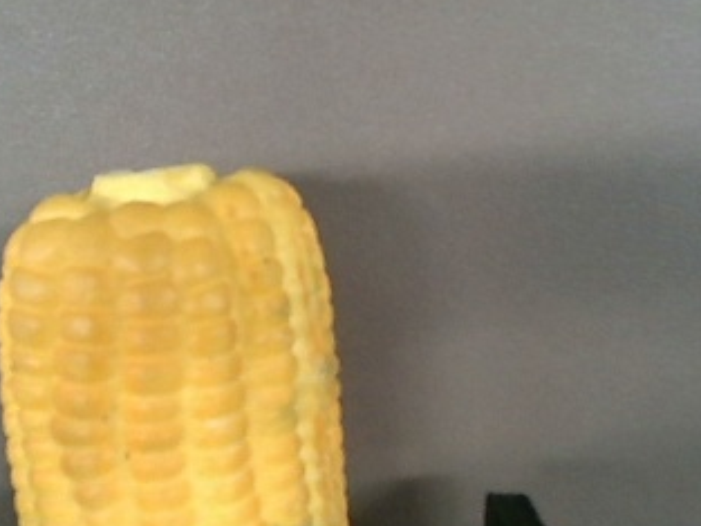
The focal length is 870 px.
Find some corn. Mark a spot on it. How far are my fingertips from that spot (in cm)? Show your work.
Where the fingertips would meet: pixel (237, 513), depth ~ 16.4 cm
Corn: pixel (162, 301), depth ~ 11.2 cm
Forward = object depth - fingertip depth = 11.2 - 16.4 = -5.2 cm
Right of the fingertips ~ -0.6 cm
Down from the fingertips ~ -4.6 cm
Distance = sqrt(forward**2 + right**2 + down**2) = sqrt((-5.2)**2 + (-0.6)**2 + (-4.6)**2) = 7.0 cm
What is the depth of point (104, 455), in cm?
11.3
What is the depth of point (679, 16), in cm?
15.2
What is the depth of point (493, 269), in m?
0.156
